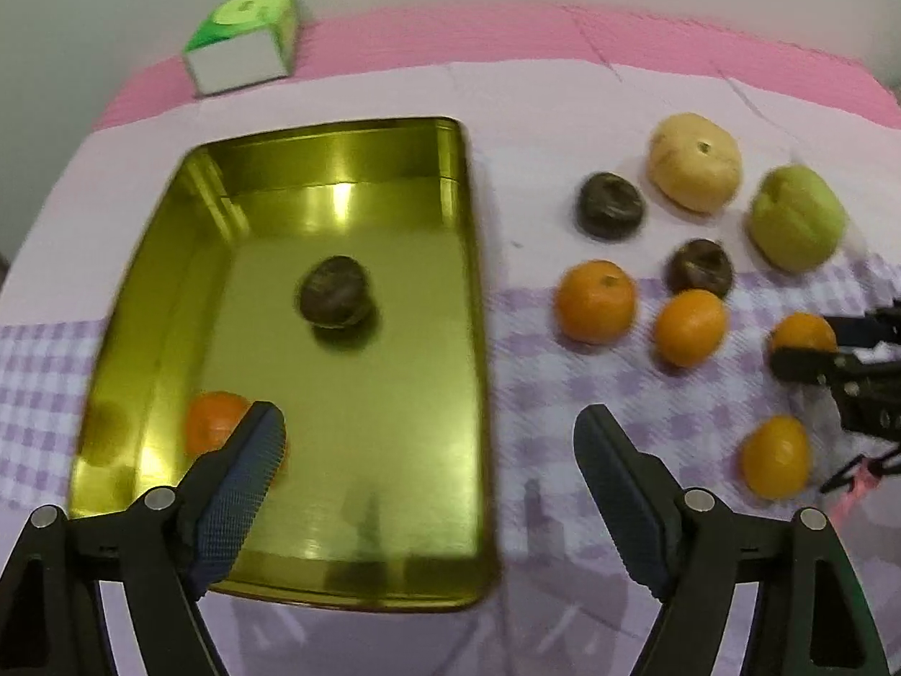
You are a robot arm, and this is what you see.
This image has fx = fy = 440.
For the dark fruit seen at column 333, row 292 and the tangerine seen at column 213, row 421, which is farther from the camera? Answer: The dark fruit.
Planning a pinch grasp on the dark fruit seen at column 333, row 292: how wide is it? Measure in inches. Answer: 1.5 inches.
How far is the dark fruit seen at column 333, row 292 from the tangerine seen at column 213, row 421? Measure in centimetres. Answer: 8.2 centimetres.
